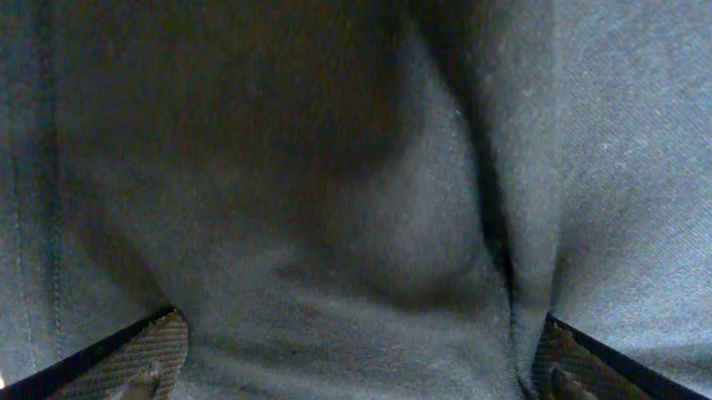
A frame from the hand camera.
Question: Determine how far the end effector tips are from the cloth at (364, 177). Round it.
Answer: 0.04 m

